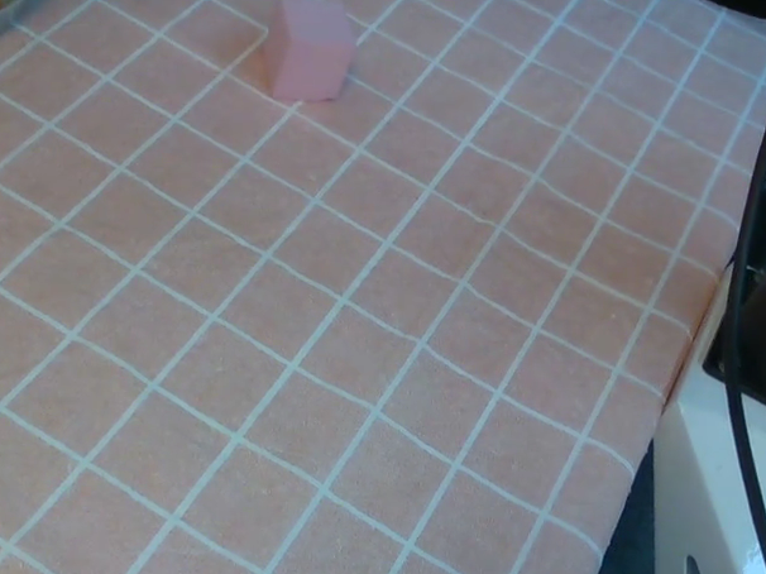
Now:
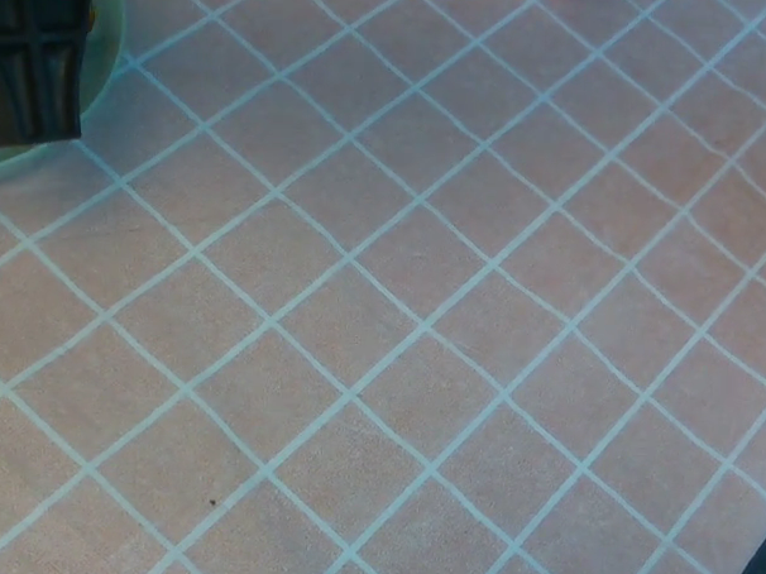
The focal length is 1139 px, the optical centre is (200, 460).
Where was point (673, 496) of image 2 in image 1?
[498, 556]
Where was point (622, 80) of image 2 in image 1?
[387, 171]
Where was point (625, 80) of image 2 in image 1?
[389, 170]
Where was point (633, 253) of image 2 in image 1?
[423, 331]
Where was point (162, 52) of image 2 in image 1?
out of view
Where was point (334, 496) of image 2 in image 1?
out of view
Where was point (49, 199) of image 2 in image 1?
out of view
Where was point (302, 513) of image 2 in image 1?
out of view
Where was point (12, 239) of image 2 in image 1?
out of view
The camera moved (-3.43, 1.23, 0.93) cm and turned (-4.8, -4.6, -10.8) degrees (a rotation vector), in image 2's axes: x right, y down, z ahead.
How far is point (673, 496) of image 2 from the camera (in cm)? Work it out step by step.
Same point in image 1: (498, 556)
Lens distortion: small
Corrected for the turn = (498, 556) rotated by (4.8, 4.6, 10.8) degrees = (581, 526)
Shift in x = 581 - 673 = -92 px
Pixels from centre = 581 - 200 = 381 px
Depth = (focal length * move right - pixels from centre * move ahead) / shift = (1139 * (-3.43) - 381 * 0.93) / (-92) = (-3906.77 - 354.33) / (-92) = -4261.1 / (-92) = 46.3 cm
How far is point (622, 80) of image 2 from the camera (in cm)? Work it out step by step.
Same point in image 1: (387, 171)
Lens distortion: small
Corrected for the turn = (387, 171) rotated by (4.8, 4.6, 10.8) degrees = (550, 112)
Shift in x = 550 - 622 = -72 px
Pixels from centre = 550 - 200 = 350 px
Depth = (focal length * move right - pixels from centre * move ahead) / shift = (1139 * (-3.43) - 350 * 0.93) / (-72) = (-3906.77 - 325.5) / (-72) = -4232.27 / (-72) = 58.8 cm
